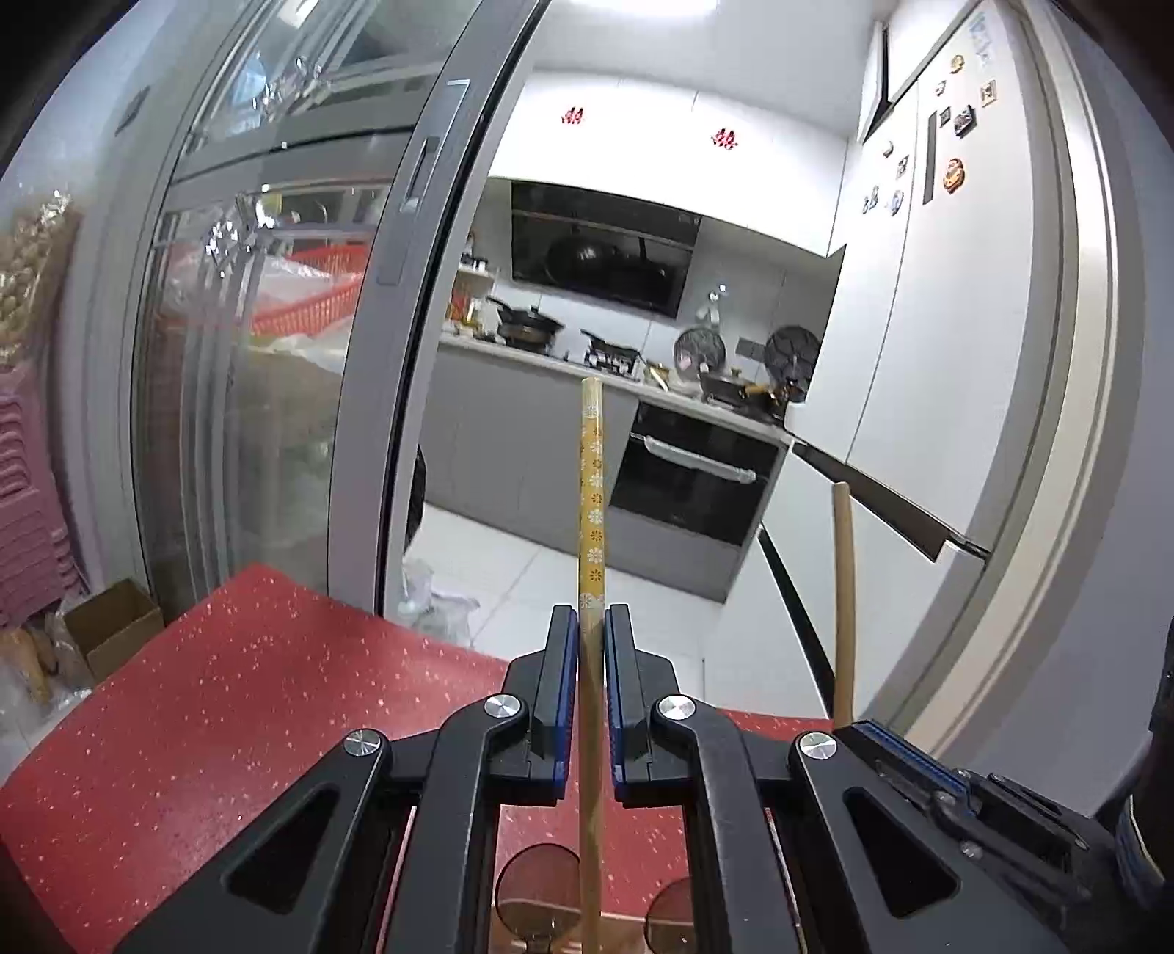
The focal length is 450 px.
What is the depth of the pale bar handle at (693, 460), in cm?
176.5
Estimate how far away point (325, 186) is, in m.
0.335
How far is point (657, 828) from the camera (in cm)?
28.2
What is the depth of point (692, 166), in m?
1.484
